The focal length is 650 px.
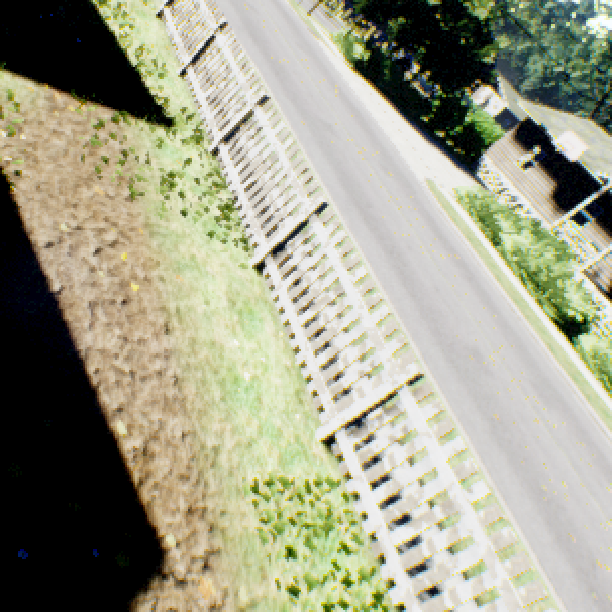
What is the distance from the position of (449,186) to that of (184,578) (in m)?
25.9

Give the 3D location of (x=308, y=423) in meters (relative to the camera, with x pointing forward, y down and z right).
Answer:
(7.06, 1.18, -0.03)

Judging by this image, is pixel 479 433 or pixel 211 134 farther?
pixel 479 433

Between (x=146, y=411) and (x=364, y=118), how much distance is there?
20908mm

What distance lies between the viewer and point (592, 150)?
130 ft

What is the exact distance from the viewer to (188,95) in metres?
11.0

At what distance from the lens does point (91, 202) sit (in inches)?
253

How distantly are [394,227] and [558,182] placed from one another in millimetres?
26248

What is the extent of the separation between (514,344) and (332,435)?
434 inches

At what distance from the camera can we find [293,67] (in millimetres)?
20677

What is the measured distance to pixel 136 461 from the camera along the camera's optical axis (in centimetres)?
478

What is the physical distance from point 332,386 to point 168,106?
5301 millimetres

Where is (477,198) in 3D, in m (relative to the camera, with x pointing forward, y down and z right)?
(25.92, -4.22, 6.33)

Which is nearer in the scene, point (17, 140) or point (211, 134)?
point (17, 140)

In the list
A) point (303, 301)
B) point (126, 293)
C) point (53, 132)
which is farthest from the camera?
point (303, 301)

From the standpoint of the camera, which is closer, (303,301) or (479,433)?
(303,301)

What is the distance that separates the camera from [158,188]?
767 centimetres

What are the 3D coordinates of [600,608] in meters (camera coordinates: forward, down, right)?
(9.96, 3.87, 3.71)

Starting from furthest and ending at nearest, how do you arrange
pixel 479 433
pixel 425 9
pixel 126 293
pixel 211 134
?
pixel 425 9 → pixel 479 433 → pixel 211 134 → pixel 126 293

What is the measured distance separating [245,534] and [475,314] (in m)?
11.8

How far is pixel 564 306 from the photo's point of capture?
22534 mm

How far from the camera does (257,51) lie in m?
18.1

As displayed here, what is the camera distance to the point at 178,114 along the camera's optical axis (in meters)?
9.88
